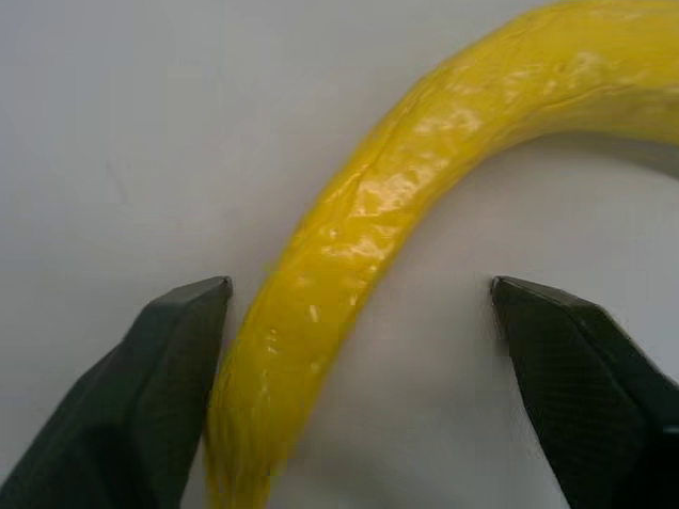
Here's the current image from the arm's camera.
Depth reading at the banana located at x=424, y=202? Tell me briefly. About 7.7 centimeters from the camera.
What depth does the camera see pixel x=505, y=302 at? Answer in a sentence. I'd say 9.0 centimeters.
Pixel x=365, y=160 is how far from the camera? Tell me briefly. Looks like 7.7 centimeters.
How far back from the lens is pixel x=449, y=331? Answer in a sentence. It's about 10.0 centimeters away.
distance from pixel x=548, y=72 to pixel x=449, y=331? Tell me briefly. Close to 5.8 centimeters.
Relative to the camera, is pixel x=209, y=256 farther off than pixel x=605, y=43? yes
